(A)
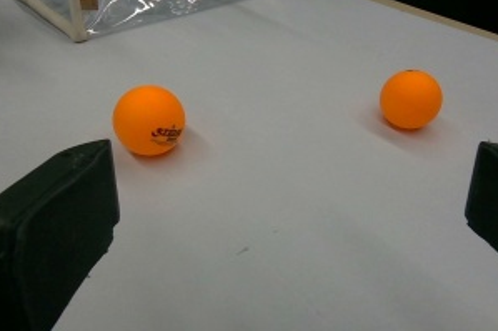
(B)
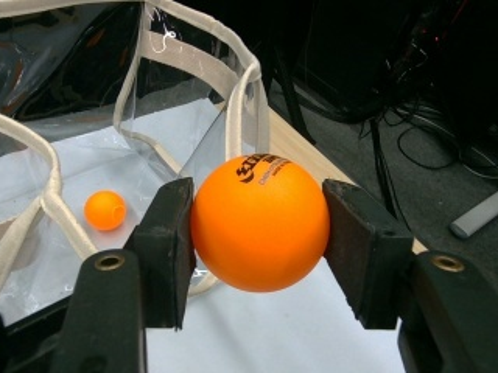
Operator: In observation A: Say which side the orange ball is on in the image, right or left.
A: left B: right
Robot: A
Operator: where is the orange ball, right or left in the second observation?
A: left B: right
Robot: A
